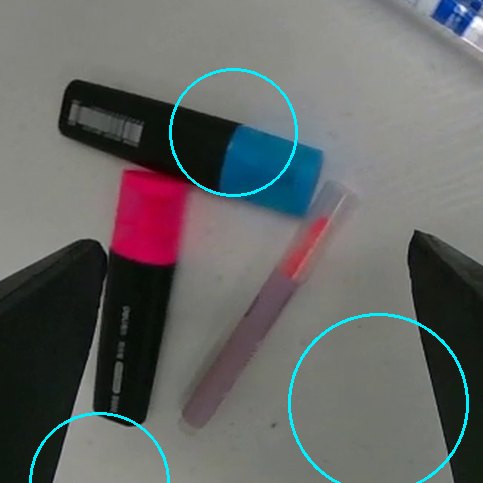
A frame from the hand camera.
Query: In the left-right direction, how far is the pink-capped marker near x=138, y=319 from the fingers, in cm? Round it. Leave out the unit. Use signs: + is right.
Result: -5
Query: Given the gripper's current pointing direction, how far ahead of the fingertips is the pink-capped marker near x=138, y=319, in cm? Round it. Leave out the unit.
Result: 2
